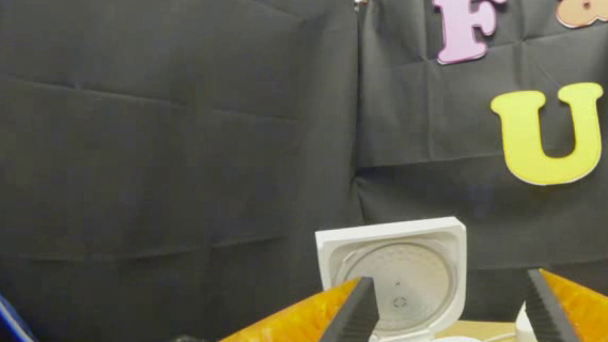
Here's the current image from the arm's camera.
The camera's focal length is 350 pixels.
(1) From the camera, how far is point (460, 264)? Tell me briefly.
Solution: It's 53.1 centimetres away.
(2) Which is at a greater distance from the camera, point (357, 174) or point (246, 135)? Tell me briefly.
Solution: My answer is point (357, 174).
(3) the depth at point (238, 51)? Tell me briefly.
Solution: That's 100.6 centimetres.
